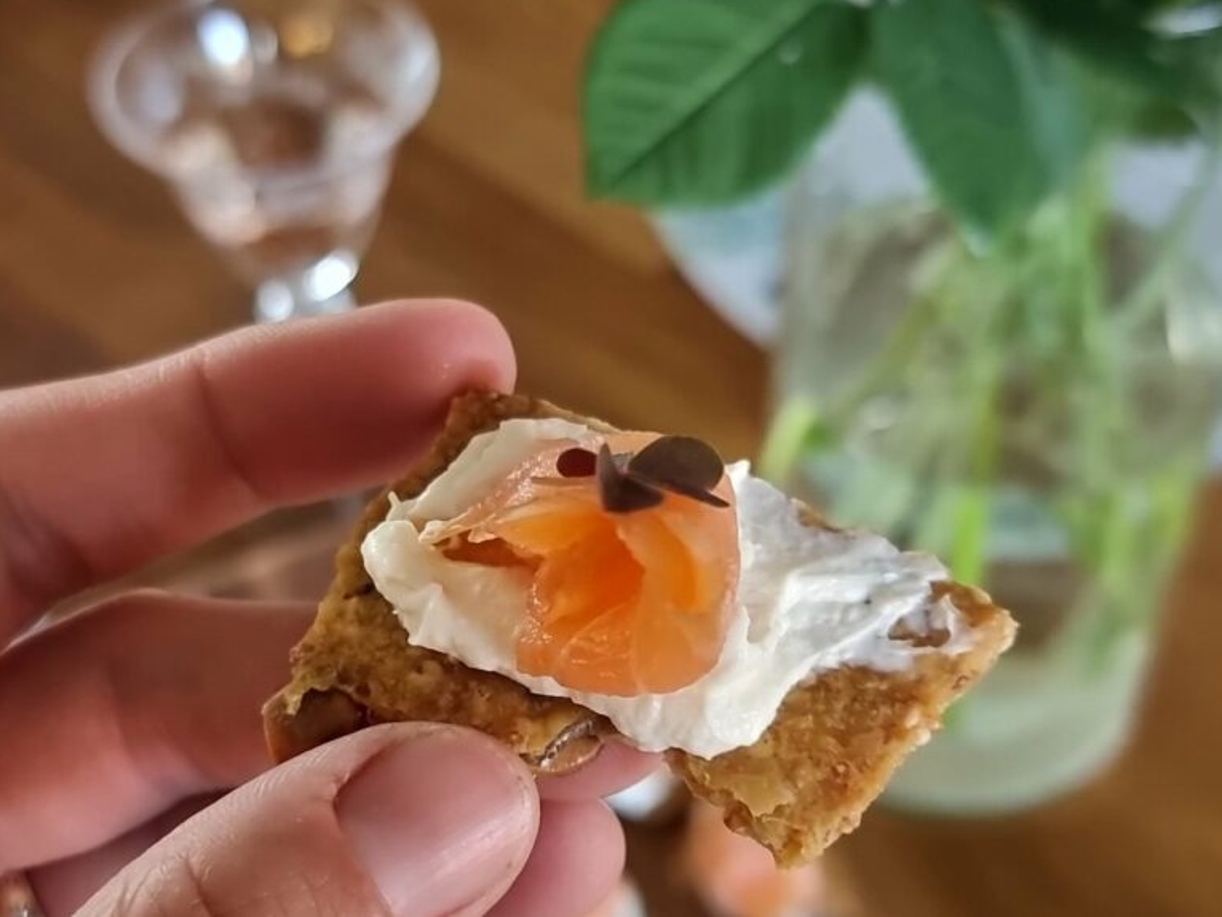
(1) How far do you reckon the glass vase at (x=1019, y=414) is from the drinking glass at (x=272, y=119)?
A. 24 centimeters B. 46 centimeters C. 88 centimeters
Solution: A
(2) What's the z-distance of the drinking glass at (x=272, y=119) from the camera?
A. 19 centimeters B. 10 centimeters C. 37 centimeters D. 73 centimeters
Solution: D
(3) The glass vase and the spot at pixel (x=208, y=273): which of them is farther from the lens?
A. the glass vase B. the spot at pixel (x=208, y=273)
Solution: B
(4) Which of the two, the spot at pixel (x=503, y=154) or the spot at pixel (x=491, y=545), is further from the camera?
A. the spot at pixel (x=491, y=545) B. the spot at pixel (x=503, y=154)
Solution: B
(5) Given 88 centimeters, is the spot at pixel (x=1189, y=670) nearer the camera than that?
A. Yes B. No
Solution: A
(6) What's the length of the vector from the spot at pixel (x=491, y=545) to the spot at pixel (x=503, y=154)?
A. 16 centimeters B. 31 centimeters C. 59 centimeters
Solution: B
